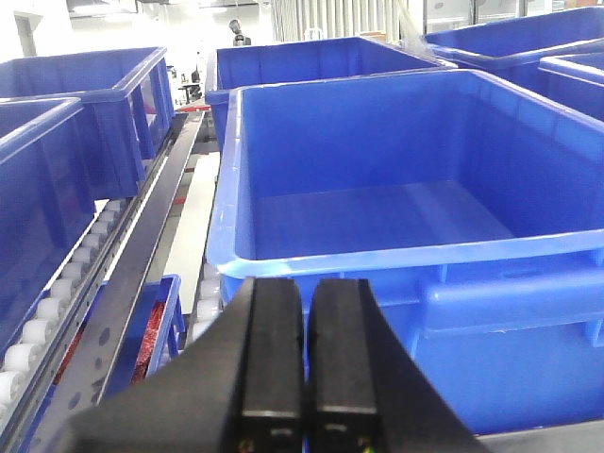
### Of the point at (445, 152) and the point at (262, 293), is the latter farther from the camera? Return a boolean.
false

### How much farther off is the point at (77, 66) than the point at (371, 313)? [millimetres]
approximately 845 mm

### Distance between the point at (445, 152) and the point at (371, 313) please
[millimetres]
approximately 581 mm

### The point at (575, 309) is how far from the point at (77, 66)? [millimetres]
approximately 971 mm

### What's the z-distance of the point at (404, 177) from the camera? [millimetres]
approximately 655 mm

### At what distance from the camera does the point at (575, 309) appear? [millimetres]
approximately 238 mm

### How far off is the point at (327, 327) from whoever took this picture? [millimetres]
approximately 95 mm

